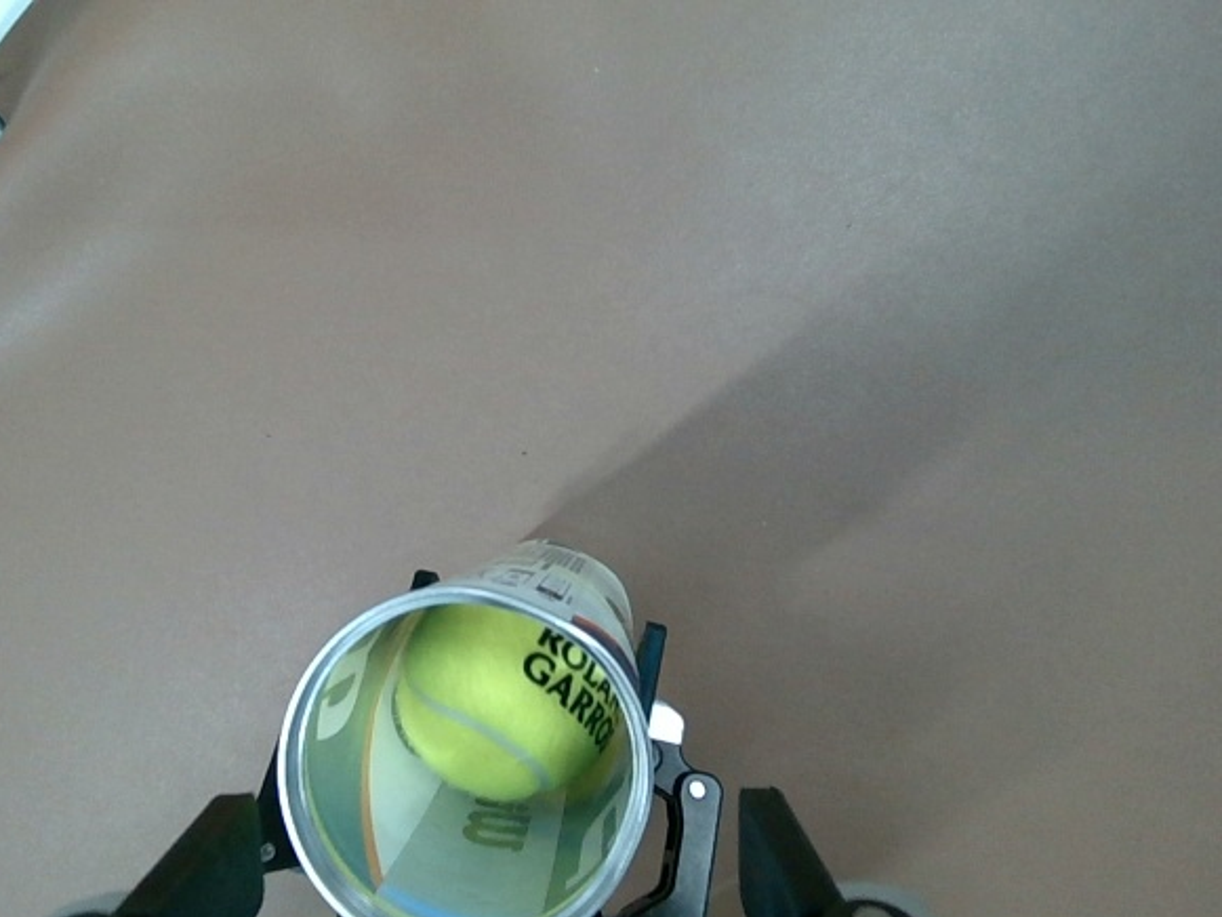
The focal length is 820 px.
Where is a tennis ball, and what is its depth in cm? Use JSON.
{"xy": [503, 705], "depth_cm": 17.7}
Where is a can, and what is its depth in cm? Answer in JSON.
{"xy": [453, 878], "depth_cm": 17.2}
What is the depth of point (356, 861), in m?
0.164
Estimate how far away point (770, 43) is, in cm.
33.2
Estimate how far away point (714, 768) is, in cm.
36.4
